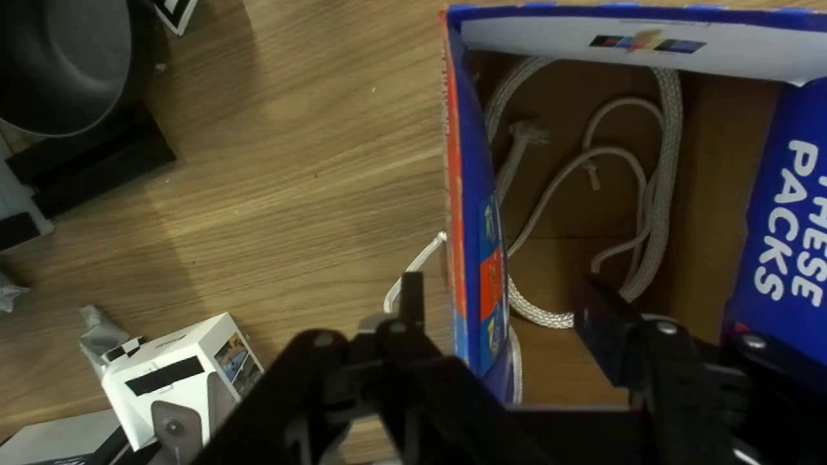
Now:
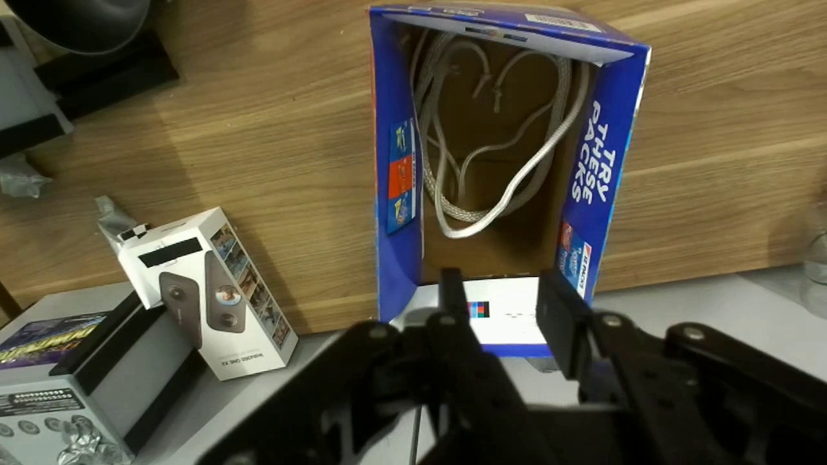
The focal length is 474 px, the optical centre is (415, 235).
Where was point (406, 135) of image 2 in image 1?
[493, 216]
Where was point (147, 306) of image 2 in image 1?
[136, 446]
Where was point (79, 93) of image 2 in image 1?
[59, 186]
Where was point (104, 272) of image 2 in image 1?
[91, 396]
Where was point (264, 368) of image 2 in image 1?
out of view
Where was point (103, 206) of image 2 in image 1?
[88, 318]
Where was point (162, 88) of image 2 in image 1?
[156, 173]
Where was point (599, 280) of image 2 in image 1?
hidden
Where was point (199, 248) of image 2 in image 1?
[199, 369]
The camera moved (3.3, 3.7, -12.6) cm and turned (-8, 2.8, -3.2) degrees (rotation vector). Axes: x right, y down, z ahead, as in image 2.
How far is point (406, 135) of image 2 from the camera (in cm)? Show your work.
In image 1: (493, 216)
Lens distortion: small
Without the rotation = (493, 216) rotated by (8, -2.8, 3.2) degrees = (473, 153)
Shift in x = 473 - 406 = 67 px
Pixels from centre = 473 - 415 = 58 px
Depth = (focal length * move right - pixels from centre * move ahead) / shift = (474 * 3.3 - 58 * (-12.6)) / 67 = (1564.2 - (-730.8)) / 67 = 2295 / 67 = 34.3 cm
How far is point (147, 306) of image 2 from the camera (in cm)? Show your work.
In image 1: (136, 446)
Lens distortion: small
Without the rotation = (136, 446) rotated by (8, -2.8, 3.2) degrees = (109, 360)
Shift in y = 360 - 306 = 54 px
Pixels from centre = 360 - 235 = 125 px
Depth = (focal length * move down - pixels from centre * move ahead) / shift = (474 * 3.7 - 125 * (-12.6)) / 54 = (1753.8 - (-1575)) / 54 = 3328.8 / 54 = 61.6 cm
